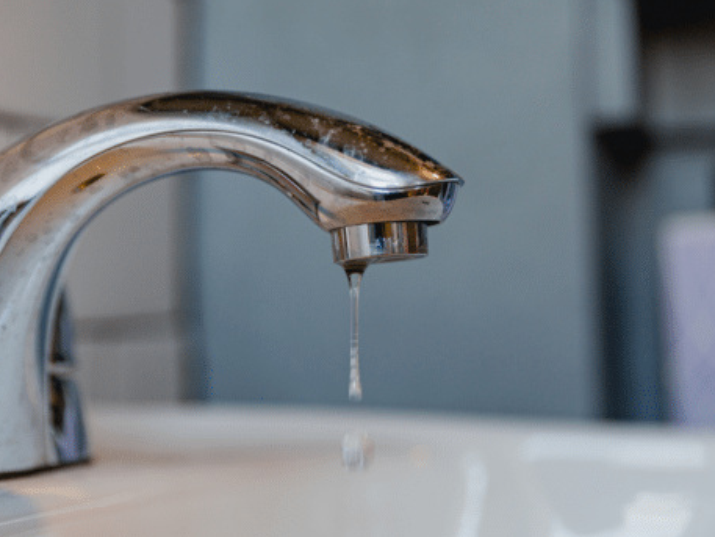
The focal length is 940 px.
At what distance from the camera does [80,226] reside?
0.96ft

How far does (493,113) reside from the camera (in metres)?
0.58

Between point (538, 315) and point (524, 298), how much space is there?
0.01 metres

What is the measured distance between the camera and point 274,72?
62 cm

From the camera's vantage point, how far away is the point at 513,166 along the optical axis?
0.58 m

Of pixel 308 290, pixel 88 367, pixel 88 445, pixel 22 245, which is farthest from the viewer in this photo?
pixel 308 290

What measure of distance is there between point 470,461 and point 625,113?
11.1 inches

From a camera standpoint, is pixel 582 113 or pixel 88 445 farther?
pixel 582 113

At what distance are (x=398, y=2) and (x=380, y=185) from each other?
40 cm

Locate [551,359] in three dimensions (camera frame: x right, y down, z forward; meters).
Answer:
(0.12, 0.05, 0.57)

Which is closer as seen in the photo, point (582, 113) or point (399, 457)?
point (399, 457)

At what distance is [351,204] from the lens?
9.5 inches

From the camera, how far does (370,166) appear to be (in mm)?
238

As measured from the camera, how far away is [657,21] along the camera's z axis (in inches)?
27.1

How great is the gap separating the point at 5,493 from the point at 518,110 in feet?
1.30

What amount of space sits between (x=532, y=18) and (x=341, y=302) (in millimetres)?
212

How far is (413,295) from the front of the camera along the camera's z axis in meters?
0.59

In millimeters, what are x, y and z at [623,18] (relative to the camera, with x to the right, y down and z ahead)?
(164, -154, 585)

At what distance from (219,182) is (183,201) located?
3 centimetres

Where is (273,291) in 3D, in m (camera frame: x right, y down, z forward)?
(-0.06, 0.02, 0.62)

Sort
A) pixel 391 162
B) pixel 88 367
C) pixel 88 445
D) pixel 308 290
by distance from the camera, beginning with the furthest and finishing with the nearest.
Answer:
pixel 308 290 → pixel 88 367 → pixel 88 445 → pixel 391 162

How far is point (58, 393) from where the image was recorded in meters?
0.33
